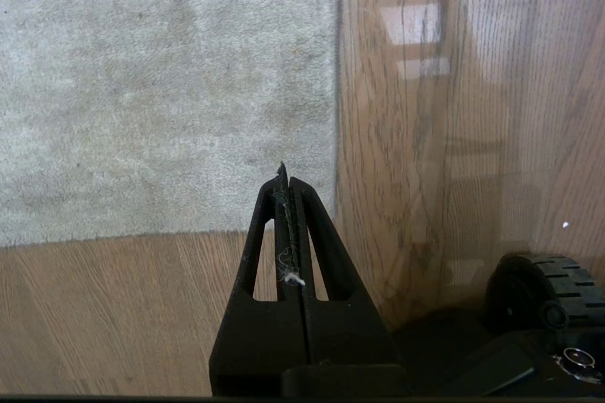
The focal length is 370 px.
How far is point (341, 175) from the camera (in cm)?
47.4
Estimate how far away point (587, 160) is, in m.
0.454
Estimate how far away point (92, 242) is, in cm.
52.5
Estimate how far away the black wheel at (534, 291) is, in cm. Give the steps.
Physical size: about 13.2 cm
Edge pixels: (486, 295), (597, 287)
Size in the image = sqrt((597 - 486)^2 + (295 - 287)^2) = 111 px
Distance from the camera = focal length * physical size / size in the image = 370 * 13.2 / 111 = 44.0 cm
